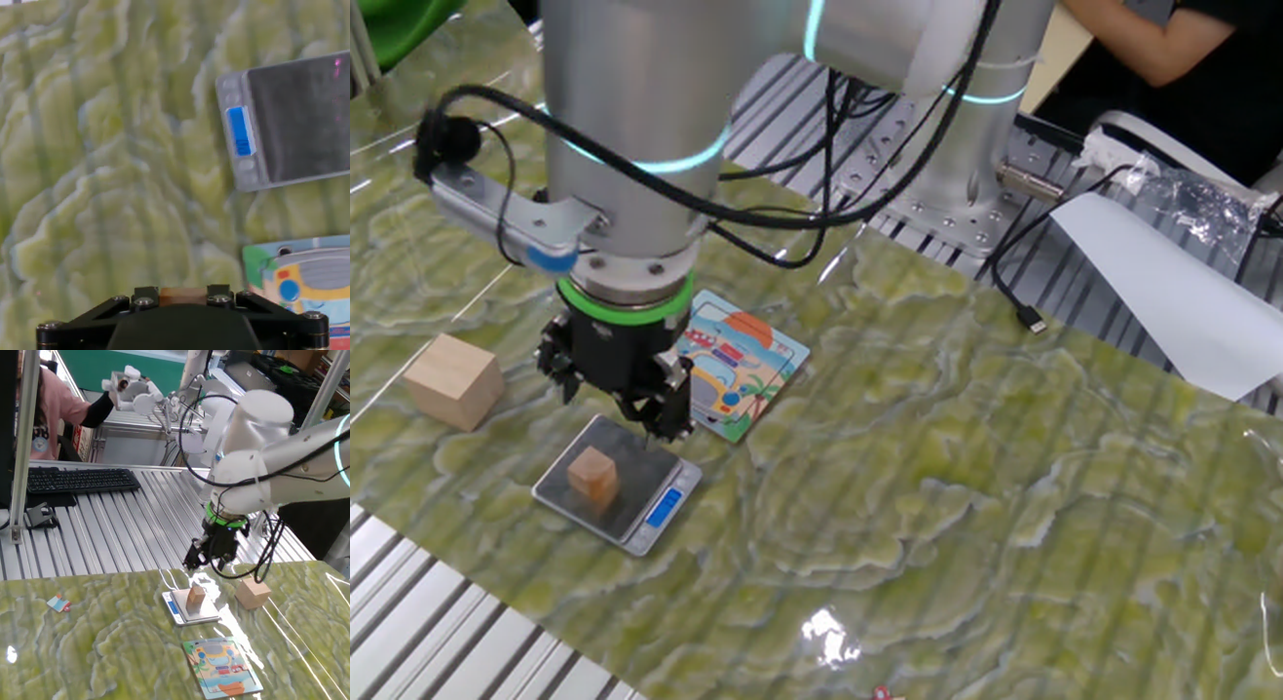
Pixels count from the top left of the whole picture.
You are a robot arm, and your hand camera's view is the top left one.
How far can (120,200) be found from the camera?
389 mm

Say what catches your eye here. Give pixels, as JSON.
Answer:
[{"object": "tiny tan-brown wooden cube", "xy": [182, 294]}]

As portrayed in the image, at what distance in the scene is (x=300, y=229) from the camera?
0.383 m

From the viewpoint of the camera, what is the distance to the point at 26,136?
393 mm

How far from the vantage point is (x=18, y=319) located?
1.264 ft

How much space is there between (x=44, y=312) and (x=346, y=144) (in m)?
0.299

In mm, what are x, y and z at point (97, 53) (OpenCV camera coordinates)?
(-69, -109, 396)

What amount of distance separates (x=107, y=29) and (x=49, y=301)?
0.246 meters

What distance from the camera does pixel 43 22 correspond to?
0.398 metres

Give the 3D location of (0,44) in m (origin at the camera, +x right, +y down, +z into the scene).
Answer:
(-0.155, -0.116, 0.398)

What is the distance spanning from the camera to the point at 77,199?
38.9 cm

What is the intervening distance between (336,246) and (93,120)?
9.48 inches

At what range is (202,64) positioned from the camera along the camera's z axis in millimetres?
393

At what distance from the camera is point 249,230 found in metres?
0.384

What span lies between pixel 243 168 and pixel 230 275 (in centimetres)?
9.4
